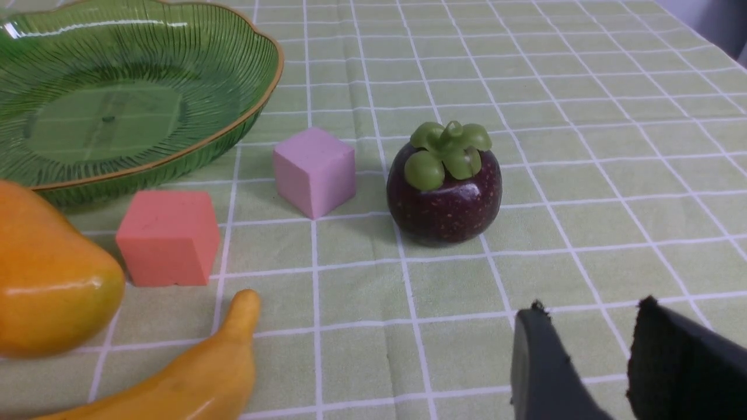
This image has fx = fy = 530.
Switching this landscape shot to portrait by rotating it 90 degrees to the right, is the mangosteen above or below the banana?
below
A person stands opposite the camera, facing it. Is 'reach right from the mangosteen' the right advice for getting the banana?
yes
